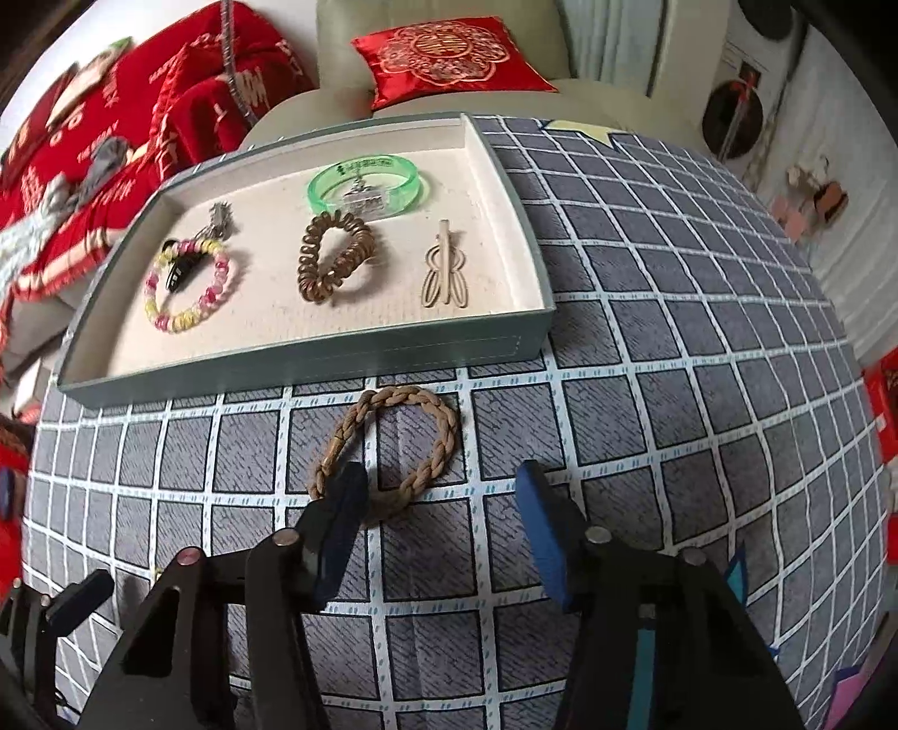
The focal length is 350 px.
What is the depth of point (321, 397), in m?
0.14
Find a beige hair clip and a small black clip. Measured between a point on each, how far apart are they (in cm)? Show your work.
Beige hair clip: pixel (443, 275), depth: about 16.9 cm
Small black clip: pixel (178, 269), depth: about 17.3 cm
Offset across the image: about 17.8 cm
Depth offset = 17.3 - 16.9 = 0.4 cm
Total distance = sqrt(offset across the image^2 + depth offset^2) = sqrt(17.8^2 + 0.4^2) = 17.8 cm
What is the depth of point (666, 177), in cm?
23.4
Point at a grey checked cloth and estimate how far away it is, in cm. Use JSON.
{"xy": [645, 348], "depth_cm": 15.0}
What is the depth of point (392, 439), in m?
0.14
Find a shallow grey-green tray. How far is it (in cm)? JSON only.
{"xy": [315, 359], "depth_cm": 12.7}
